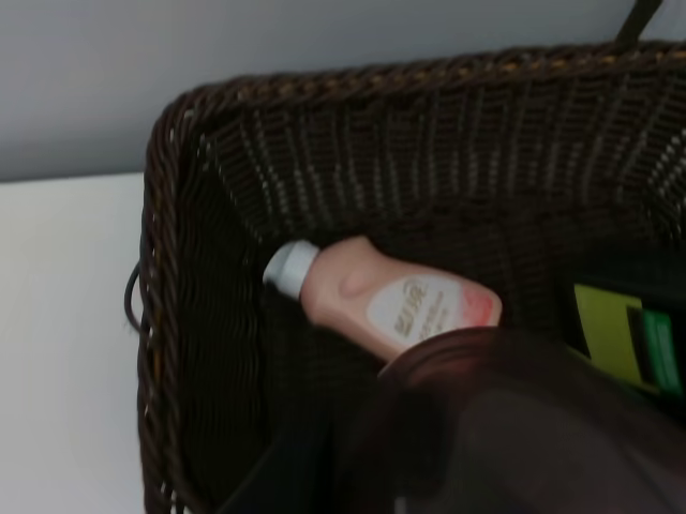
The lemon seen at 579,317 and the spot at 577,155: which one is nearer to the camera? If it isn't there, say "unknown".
unknown

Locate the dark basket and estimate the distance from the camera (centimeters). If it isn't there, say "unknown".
160,322, 27 cm

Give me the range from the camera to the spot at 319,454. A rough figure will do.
9 cm

